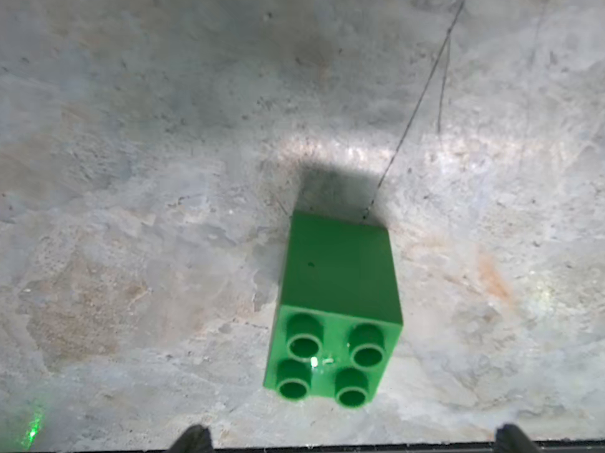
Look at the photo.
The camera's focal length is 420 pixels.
Q1. How far should I advance the hand so its fingertips are level with the square green lego brick at x=336, y=328 in mm? A rough figure will do.
A1. Looks like 21mm.

Q2. How big a vertical shift, in the end effector's frame, aims the gripper at the square green lego brick at x=336, y=328 in mm? A rough figure will do.
A2. Just 12mm up.

Q3. For the square green lego brick at x=336, y=328, what's the left/right correction for the gripper in mm? A rough figure will do.
A3. 4mm to the left to line up with the square green lego brick at x=336, y=328.

